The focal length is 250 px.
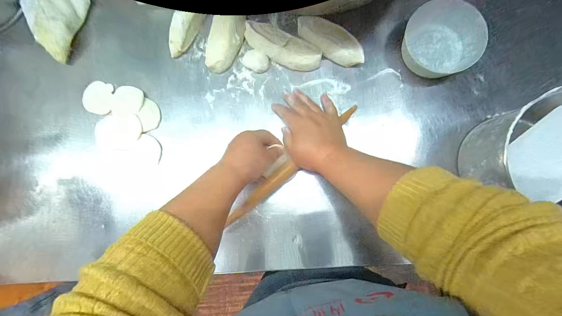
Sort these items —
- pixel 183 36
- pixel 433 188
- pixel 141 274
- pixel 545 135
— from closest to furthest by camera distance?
1. pixel 141 274
2. pixel 433 188
3. pixel 545 135
4. pixel 183 36

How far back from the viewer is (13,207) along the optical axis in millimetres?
464

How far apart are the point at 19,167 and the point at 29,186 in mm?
41

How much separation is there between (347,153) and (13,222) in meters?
0.597

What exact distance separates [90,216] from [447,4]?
0.692m

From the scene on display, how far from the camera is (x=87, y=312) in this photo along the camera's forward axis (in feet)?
0.577

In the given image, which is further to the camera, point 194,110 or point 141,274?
point 194,110

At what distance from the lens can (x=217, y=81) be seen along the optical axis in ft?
1.485

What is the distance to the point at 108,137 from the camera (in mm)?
451

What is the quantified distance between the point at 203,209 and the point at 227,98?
0.249 m

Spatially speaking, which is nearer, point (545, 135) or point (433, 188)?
point (433, 188)

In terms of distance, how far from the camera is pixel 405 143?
0.423 metres

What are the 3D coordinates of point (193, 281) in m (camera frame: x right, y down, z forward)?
(-0.080, 0.113, 0.231)

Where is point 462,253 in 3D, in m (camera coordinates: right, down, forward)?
(0.140, 0.074, 0.196)

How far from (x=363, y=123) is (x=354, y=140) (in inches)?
1.34

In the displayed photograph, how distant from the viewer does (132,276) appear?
19.8 cm

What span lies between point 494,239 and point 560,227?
3.6 centimetres

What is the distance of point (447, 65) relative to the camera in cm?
41.2

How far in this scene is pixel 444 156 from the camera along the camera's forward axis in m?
0.413

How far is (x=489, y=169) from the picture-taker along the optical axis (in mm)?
333

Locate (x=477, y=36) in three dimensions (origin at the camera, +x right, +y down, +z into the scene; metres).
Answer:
(0.300, -0.185, 0.388)

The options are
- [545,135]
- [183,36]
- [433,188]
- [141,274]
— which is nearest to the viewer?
[141,274]

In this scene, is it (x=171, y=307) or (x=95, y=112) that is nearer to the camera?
(x=171, y=307)
